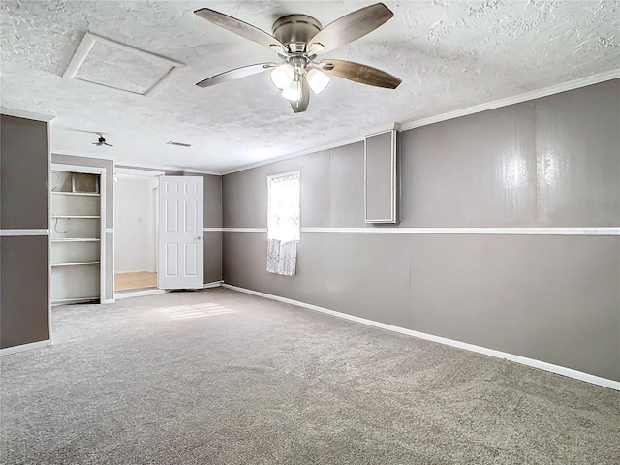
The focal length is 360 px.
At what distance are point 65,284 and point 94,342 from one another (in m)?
2.51

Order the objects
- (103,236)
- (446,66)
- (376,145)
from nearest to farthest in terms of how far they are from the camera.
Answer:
1. (446,66)
2. (376,145)
3. (103,236)

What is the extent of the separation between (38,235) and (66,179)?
2.49 meters

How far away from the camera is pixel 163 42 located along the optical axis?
2.23m

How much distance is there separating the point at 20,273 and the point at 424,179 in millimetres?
4164

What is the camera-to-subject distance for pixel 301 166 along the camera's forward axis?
5.48 metres

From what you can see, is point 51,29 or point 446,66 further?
point 446,66

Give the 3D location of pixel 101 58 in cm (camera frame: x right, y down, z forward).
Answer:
(-140, -117, 244)

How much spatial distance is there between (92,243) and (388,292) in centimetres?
485

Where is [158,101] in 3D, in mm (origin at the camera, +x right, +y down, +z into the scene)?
(-1364, -1181, 3270)

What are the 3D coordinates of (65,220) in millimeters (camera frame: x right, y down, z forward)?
(-3892, -193, 5781)

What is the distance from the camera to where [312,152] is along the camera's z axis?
5.28 metres

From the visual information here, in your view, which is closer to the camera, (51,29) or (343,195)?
(51,29)

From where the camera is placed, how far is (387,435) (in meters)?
2.07

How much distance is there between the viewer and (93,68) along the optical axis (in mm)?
2592

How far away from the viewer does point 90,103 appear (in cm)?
333

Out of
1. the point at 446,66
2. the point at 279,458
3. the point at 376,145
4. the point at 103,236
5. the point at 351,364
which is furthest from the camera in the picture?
the point at 103,236

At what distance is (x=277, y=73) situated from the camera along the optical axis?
208cm

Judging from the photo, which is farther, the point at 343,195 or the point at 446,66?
the point at 343,195

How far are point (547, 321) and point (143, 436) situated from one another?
3119 millimetres

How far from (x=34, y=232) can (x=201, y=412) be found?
2.66m

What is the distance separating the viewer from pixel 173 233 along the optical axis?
6652 mm

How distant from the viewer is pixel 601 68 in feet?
8.57
